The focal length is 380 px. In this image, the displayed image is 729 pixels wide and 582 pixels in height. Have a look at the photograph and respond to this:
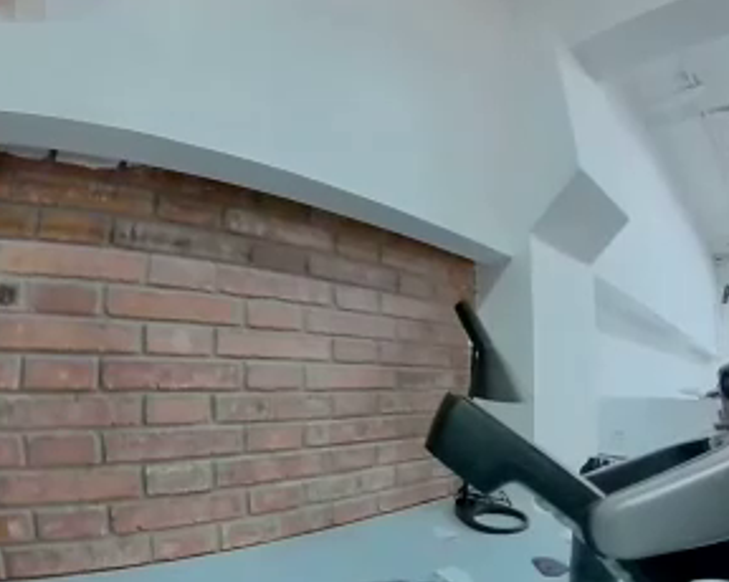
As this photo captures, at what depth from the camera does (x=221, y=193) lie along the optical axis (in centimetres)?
74.8

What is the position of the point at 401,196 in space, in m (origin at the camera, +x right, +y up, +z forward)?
(0.074, 0.199, 0.816)

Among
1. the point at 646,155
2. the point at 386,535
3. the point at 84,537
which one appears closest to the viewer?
the point at 84,537

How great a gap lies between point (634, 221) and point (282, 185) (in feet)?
6.195

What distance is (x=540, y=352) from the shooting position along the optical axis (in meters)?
0.937

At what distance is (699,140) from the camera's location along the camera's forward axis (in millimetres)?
2424

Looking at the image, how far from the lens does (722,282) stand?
404.8 centimetres

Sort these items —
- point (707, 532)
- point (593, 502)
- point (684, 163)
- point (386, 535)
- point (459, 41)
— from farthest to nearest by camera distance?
1. point (684, 163)
2. point (459, 41)
3. point (386, 535)
4. point (593, 502)
5. point (707, 532)

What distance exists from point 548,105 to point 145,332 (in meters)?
1.110

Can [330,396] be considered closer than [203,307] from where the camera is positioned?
No

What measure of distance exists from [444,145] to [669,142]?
9.348 ft

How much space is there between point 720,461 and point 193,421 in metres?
0.706

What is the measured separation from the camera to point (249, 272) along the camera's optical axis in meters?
0.750

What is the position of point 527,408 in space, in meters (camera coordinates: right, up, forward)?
(0.425, -0.294, 0.903)

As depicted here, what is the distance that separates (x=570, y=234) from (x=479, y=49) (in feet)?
2.074

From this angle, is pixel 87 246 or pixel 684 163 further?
pixel 684 163

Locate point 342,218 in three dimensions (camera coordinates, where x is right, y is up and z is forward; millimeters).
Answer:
(-49, 164, 898)

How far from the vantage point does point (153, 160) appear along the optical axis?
2.038 feet

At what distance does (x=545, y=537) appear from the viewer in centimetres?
60.8

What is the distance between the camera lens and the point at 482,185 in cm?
98.8

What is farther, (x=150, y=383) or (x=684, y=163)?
(x=684, y=163)

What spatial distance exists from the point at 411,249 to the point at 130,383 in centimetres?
70.0

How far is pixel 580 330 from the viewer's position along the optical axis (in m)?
1.087
